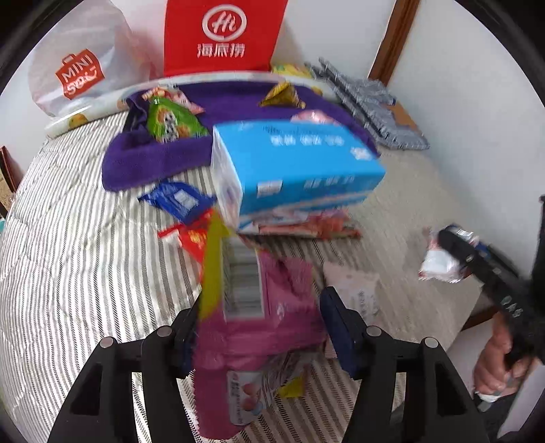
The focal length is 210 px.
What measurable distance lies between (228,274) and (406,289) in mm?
186

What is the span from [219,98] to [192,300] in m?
0.329

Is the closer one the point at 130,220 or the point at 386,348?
the point at 386,348

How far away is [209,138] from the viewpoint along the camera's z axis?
0.180m

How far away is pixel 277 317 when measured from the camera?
0.085 metres

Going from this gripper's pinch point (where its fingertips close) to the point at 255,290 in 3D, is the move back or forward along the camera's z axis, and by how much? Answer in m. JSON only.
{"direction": "back", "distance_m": 0.043}

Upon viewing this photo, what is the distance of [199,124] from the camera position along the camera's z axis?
19.9 centimetres

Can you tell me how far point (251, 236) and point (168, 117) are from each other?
0.154 metres

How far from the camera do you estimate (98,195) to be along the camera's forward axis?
16.6 centimetres

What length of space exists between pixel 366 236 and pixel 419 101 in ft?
2.057

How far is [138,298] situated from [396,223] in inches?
10.99

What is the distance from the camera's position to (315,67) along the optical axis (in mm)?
416

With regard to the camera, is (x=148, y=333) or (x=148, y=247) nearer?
(x=148, y=333)

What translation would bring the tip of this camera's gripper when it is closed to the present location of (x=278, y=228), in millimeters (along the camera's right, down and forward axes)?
(7, -41, 25)

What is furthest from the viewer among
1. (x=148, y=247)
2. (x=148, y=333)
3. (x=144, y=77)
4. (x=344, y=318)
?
(x=144, y=77)

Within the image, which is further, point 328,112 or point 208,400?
point 328,112

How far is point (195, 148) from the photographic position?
18.2 cm

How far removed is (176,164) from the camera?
18.4 centimetres

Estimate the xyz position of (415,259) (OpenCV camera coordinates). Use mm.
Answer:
(171, 27, 201)

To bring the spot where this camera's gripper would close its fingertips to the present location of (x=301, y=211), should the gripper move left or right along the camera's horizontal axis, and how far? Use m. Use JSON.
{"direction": "right", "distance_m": 0.029}

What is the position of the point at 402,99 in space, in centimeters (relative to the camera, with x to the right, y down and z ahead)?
(45.8, -47.2, 49.1)

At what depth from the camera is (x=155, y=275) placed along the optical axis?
0.140 meters

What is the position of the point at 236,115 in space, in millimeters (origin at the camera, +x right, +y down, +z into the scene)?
(-50, -184, 277)

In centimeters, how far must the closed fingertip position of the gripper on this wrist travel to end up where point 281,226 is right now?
5.1

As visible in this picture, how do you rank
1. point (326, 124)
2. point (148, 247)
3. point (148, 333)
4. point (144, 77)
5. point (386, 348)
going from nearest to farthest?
point (386, 348)
point (148, 333)
point (148, 247)
point (326, 124)
point (144, 77)

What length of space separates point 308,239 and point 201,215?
9.3cm

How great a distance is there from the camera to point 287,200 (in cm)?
16.0
